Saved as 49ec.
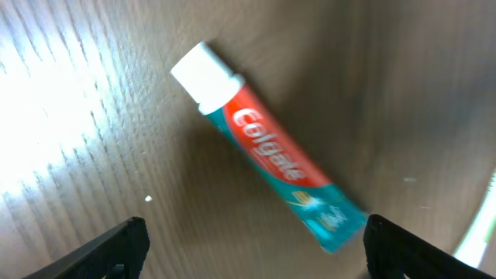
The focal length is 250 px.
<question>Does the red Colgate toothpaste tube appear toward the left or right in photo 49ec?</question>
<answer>right</answer>
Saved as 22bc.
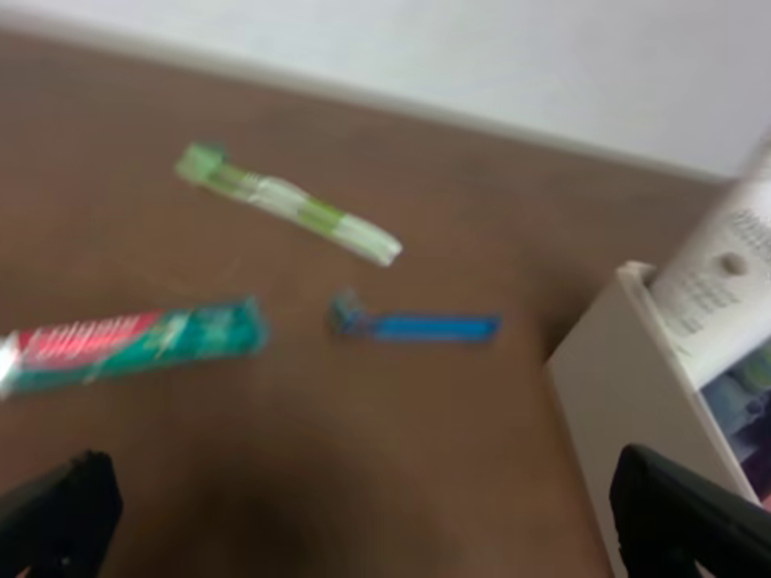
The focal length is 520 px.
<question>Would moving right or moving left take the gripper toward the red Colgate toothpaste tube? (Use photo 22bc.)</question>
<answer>left</answer>
